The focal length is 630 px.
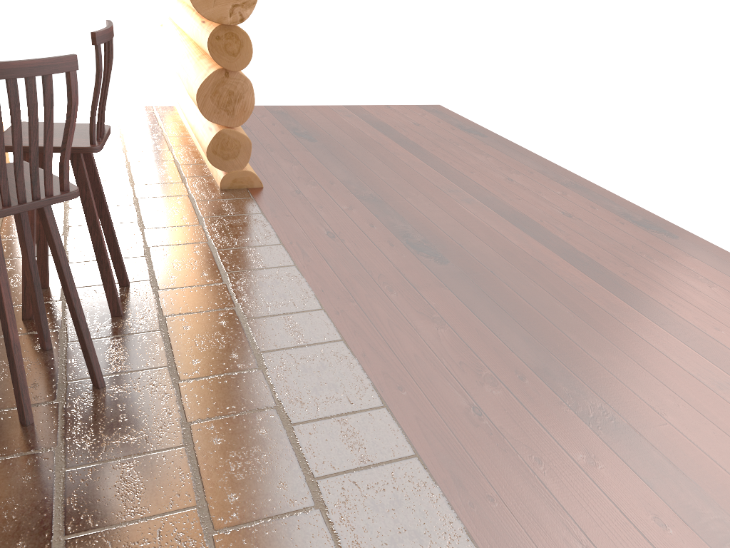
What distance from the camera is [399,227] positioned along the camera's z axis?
4.39 meters

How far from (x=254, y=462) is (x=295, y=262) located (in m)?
1.65

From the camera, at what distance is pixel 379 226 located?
4.37 meters

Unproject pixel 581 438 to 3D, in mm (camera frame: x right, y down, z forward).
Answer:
(884, 672, 2584)

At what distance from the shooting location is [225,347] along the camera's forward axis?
2.94 m

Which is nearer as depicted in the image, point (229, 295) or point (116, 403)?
point (116, 403)

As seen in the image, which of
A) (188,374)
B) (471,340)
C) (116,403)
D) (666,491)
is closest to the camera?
(666,491)

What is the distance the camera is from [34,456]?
225 cm

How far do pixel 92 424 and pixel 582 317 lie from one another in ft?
8.18

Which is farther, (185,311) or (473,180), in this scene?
(473,180)

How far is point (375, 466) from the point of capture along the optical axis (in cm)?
235

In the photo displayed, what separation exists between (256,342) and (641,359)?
1901 millimetres

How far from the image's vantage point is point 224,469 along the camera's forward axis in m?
2.27

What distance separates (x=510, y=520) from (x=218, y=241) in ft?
8.19

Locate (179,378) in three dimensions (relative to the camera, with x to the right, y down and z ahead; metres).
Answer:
(-0.80, 0.45, 2.71)

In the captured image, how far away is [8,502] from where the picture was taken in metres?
2.07

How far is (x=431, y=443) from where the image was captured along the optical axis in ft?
8.15

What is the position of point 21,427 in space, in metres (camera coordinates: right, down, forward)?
(-1.29, 0.57, 2.38)

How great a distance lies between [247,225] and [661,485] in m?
2.85

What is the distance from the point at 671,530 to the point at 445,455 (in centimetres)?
81

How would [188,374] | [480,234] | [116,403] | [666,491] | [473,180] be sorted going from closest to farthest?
[666,491]
[116,403]
[188,374]
[480,234]
[473,180]

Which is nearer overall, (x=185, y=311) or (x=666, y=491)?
(x=666, y=491)

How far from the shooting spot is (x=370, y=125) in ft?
22.4
